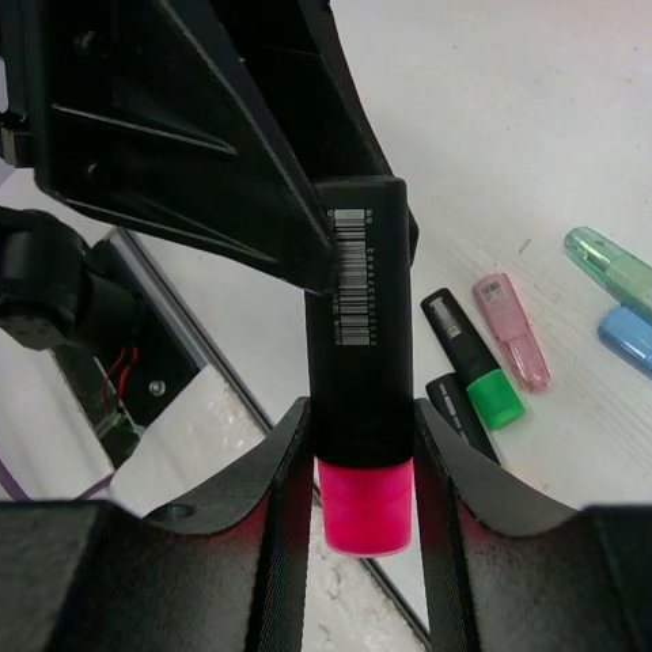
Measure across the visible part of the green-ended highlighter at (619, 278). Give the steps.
Real size ~ 2.6 cm
Endpoints: (610, 292), (633, 257)
Size in the image = sqrt((633 - 610)**2 + (292 - 257)**2) = 42 px
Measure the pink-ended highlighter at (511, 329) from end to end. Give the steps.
Real size ~ 8.4 cm
Endpoints: (486, 276), (540, 389)
Size in the image = sqrt((540 - 486)**2 + (389 - 276)**2) = 125 px
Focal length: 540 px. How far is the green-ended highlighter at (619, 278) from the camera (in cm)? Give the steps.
Distance = focal length * real size / size in the image = 540 * 2.6 / 42 = 33.4 cm
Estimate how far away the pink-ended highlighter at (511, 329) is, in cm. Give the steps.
Distance = focal length * real size / size in the image = 540 * 8.4 / 125 = 36.3 cm
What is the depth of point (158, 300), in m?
0.481
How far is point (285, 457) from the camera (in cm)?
9.9
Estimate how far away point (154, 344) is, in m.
0.456
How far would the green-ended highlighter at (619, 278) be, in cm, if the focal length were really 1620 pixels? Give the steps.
Distance = focal length * real size / size in the image = 1620 * 2.6 / 42 = 100.3 cm
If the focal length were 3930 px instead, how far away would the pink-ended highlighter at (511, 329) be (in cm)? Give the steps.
Distance = focal length * real size / size in the image = 3930 * 8.4 / 125 = 264.1 cm
